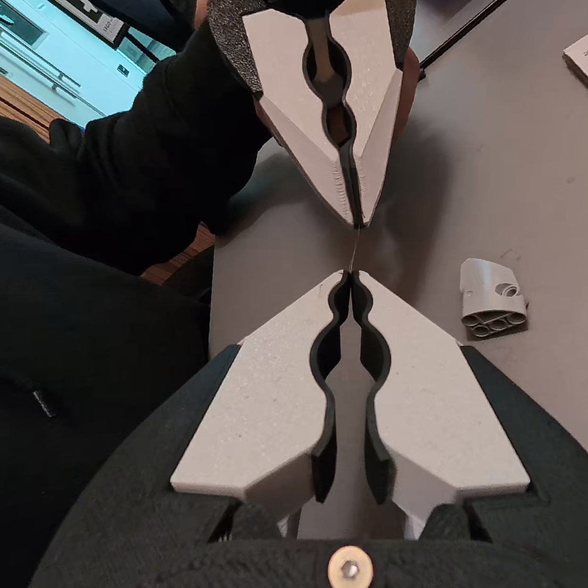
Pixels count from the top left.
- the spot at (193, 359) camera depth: 0.293m.
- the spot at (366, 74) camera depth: 0.154m.
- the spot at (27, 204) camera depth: 0.306m.
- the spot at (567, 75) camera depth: 0.183m.
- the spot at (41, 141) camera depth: 0.331m.
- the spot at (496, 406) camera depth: 0.072m.
